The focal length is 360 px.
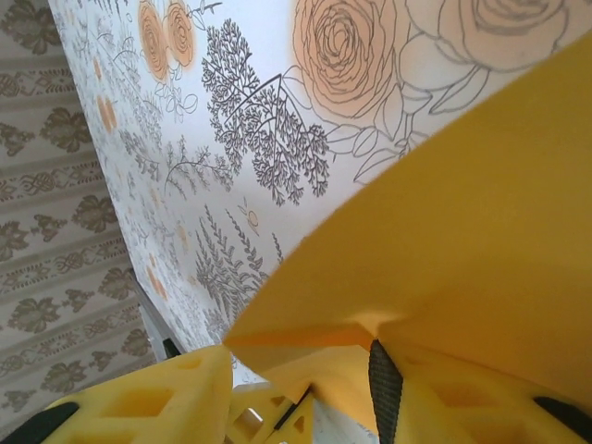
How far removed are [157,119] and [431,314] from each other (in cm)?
20.8

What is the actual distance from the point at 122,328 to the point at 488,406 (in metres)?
0.761

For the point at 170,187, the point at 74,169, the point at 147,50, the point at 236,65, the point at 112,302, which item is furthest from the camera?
the point at 112,302

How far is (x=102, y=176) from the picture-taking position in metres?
0.601

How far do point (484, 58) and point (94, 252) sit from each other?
69.1cm

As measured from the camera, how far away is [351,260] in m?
0.094

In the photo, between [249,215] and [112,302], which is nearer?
[249,215]

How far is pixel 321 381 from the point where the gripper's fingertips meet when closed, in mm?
64

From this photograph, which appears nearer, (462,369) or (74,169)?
(462,369)

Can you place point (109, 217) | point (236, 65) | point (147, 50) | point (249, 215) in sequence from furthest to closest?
point (109, 217) > point (147, 50) > point (249, 215) > point (236, 65)

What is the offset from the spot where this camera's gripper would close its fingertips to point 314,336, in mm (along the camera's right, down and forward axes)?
(3, -3, 9)

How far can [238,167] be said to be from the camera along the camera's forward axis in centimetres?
15.9

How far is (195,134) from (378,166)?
0.123 meters

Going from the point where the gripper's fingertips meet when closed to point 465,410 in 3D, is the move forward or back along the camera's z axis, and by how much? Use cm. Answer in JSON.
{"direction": "back", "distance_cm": 3.4}

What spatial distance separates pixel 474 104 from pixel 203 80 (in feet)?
0.407

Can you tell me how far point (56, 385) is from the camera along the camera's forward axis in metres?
0.652

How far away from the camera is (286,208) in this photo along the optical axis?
137 millimetres

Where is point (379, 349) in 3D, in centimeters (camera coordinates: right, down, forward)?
(1.9, 3.0, 8.5)

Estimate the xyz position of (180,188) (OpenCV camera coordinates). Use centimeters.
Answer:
(-7.7, -2.2, 23.6)

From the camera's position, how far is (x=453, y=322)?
0.083 m

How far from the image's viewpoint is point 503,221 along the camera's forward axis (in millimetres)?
67

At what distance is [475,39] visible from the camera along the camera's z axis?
0.211ft

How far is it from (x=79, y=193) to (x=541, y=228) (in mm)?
662

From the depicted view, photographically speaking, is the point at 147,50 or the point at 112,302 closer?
the point at 147,50

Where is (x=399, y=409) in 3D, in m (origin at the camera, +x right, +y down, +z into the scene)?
(0.020, 0.037, 0.071)

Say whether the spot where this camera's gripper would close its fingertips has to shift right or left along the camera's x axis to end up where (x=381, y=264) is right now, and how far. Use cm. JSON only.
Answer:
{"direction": "right", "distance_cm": 1.9}

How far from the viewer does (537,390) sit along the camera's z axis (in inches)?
2.53
